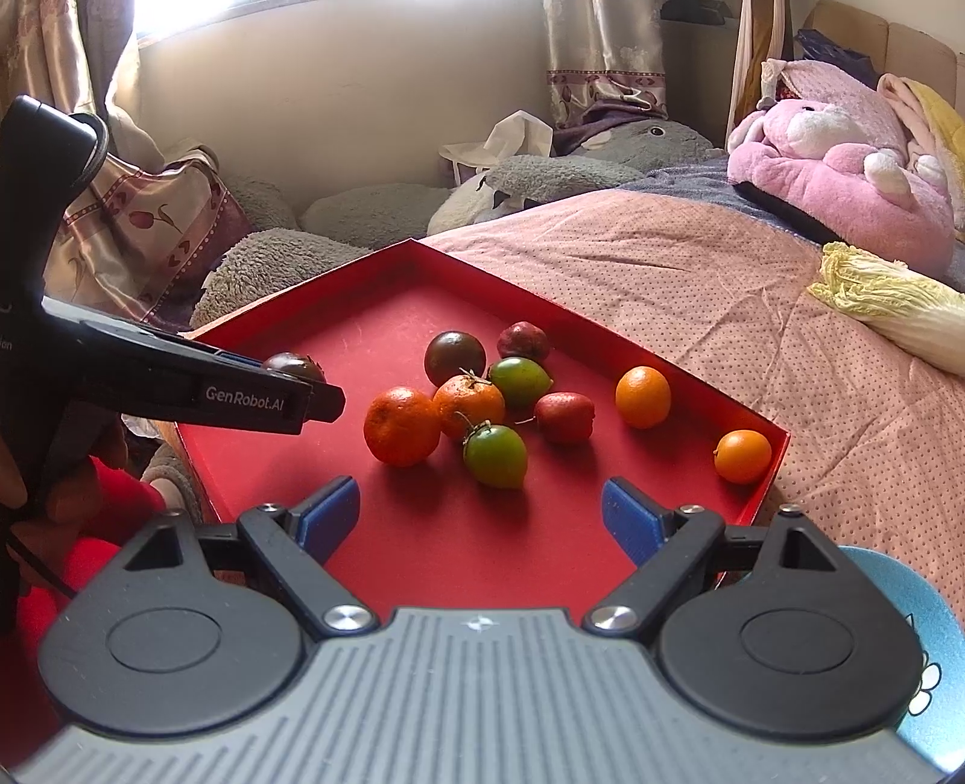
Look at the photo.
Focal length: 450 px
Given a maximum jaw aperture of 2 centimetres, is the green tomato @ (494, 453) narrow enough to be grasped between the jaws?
no
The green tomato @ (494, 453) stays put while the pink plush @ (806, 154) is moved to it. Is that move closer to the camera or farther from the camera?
closer
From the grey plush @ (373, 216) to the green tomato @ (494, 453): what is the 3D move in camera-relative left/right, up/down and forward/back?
27.0 centimetres to the right / 43.1 centimetres down / 81.2 centimetres back
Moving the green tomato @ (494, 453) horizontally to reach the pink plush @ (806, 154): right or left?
right
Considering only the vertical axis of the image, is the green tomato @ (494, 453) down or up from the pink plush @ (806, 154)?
down
